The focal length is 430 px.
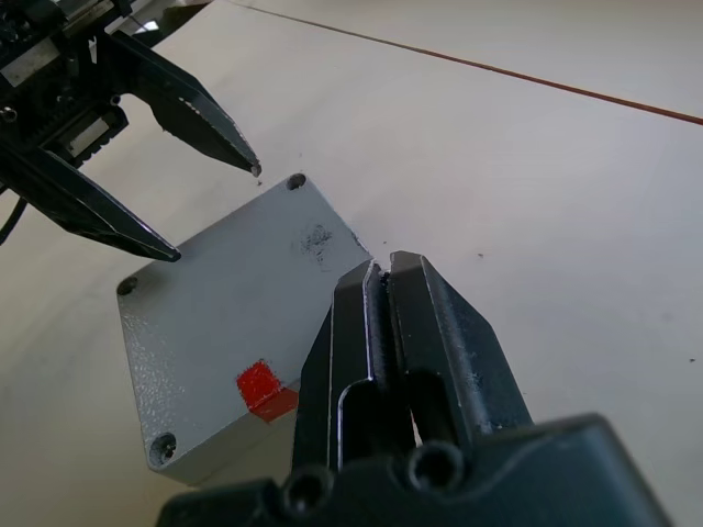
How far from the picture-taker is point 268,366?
0.359 ft

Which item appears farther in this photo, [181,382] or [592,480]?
[181,382]

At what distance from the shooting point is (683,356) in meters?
0.135

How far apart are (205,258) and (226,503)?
93 millimetres

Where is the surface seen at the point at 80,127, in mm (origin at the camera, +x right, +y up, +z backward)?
(-101, 49, -158)

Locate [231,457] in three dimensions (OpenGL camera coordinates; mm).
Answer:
(-33, -55, -119)

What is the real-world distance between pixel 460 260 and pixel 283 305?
0.275ft

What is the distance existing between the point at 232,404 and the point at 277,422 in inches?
0.75

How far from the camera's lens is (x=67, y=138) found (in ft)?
0.509

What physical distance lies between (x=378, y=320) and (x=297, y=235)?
6.2 cm

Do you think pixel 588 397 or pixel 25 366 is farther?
pixel 25 366

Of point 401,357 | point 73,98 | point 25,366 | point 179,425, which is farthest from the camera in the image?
point 25,366

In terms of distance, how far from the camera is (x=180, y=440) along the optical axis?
0.345 ft

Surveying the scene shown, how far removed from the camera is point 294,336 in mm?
113

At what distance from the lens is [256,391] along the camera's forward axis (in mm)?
107

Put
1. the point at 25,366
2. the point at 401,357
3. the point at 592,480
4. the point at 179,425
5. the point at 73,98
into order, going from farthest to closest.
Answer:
the point at 25,366 → the point at 73,98 → the point at 179,425 → the point at 401,357 → the point at 592,480

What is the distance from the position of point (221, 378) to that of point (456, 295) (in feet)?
0.217

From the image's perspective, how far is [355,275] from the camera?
4.64 inches

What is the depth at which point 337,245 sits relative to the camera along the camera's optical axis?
5.23 inches

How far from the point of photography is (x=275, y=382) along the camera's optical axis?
0.107 m

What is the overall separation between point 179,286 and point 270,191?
4.4 centimetres

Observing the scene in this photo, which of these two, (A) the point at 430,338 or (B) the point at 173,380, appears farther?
(B) the point at 173,380

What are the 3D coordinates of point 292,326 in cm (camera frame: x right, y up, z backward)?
(-1.6, -1.8, -11.5)
